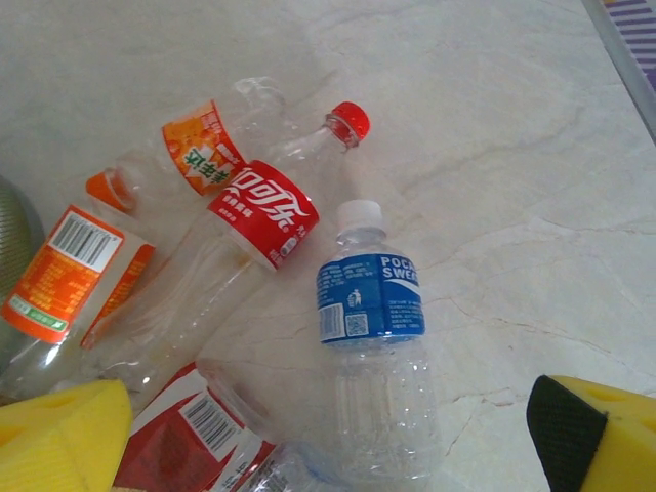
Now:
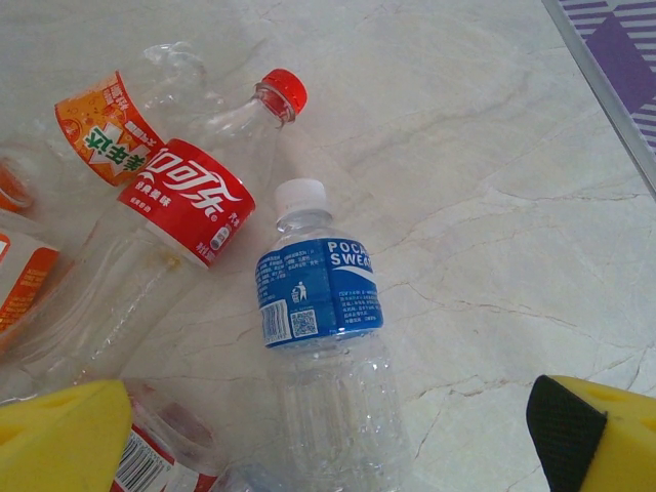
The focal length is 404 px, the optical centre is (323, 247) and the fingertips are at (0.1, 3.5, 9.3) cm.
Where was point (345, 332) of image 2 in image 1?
[391, 336]
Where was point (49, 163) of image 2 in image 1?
[152, 173]
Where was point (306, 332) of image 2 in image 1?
[358, 332]
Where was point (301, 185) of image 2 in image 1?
[361, 205]
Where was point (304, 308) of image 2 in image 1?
[358, 311]
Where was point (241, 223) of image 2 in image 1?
[306, 235]
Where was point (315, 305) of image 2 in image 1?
[367, 310]
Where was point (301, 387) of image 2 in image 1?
[351, 379]
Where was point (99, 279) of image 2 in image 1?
[190, 274]
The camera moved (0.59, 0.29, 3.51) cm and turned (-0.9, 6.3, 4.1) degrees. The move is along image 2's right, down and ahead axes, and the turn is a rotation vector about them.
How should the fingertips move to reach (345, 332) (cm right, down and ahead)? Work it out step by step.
Match in image 1: (391, 336)
Lens distortion: small
Corrected for the turn = (391, 336) rotated by (0.9, -6.3, -4.1) degrees = (352, 325)
Disparity in x = 352 − 345 = 7 px, too small to triangulate
Depth by eye ≈ 18.7 cm
Right of the camera = (x − centre x) × depth / focal length = (345 − 323) × 18.7 / 404 = 1.0 cm
Down from the camera = (y − centre y) × depth / focal length = (332 − 247) × 18.7 / 404 = 3.9 cm
Offset = (right, down, depth) − fingertips = (1.0, 3.9, 18.7) − (0.1, 3.5, 9.3) = (0.9, 0.4, 9.4) cm
If I closed now, would that point be between the fingertips? no
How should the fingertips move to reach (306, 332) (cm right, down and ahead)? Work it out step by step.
Match in image 1: (358, 332)
Lens distortion: small
Corrected for the turn = (358, 332) rotated by (0.9, -6.3, -4.1) degrees = (319, 324)
Disparity in x = 319 − 306 = 13 px
Pixels from centre = 319 − 323 = -4 px
Depth = (focal length × move right − pixels from centre × move ahead) / disparity = (404 × 0.59 − (-4) × 3.51) / 13 = (238.36 − (-14.04)) / 13 = 252.4 / 13 = 19.4 cm
Right of the camera = (x − centre x) × depth / focal length = (306 − 323) × 19.4 / 404 = -0.8 cm
Down from the camera = (y − centre y) × depth / focal length = (332 − 247) × 19.4 / 404 = 4.1 cm
Offset = (right, down, depth) − fingertips = (-0.8, 4.1, 19.4) − (0.1, 3.5, 9.3) = (-0.9, 0.6, 10.1) cm
If I closed now, would that point be between the fingertips? no
